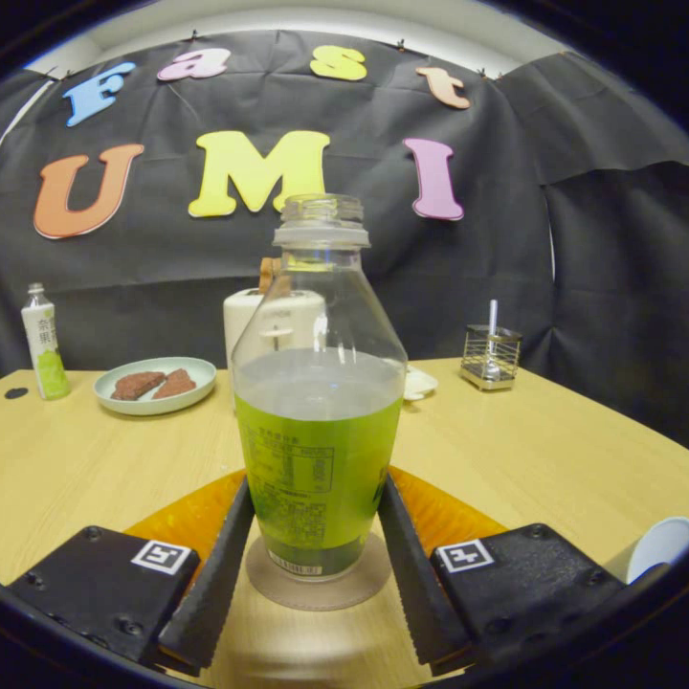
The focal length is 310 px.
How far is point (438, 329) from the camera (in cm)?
69.8
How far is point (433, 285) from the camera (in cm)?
67.3
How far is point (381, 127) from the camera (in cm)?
56.2
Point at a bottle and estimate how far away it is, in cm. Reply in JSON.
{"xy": [317, 381], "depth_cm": 8.8}
